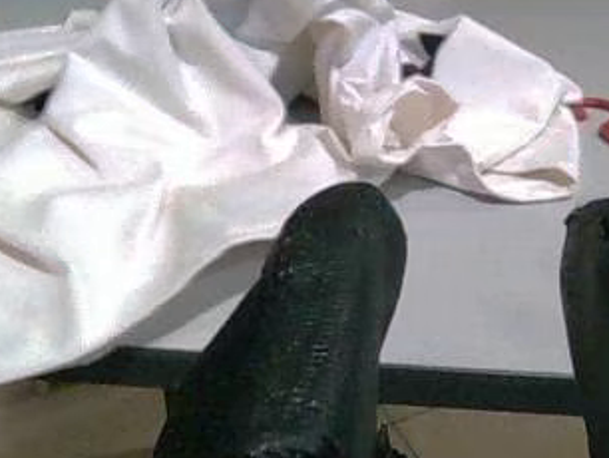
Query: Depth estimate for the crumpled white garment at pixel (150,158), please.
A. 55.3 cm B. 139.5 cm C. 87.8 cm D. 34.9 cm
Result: D. 34.9 cm
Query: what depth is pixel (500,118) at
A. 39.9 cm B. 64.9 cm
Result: A. 39.9 cm
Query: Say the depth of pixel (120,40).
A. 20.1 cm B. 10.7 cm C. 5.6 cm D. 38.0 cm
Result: D. 38.0 cm
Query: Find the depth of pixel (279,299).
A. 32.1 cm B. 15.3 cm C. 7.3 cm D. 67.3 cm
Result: C. 7.3 cm
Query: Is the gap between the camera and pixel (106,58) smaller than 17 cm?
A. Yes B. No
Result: B. No
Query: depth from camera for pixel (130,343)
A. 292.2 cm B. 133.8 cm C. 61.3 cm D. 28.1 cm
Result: D. 28.1 cm
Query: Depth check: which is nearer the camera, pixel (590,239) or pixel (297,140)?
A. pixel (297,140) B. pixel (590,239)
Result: B. pixel (590,239)
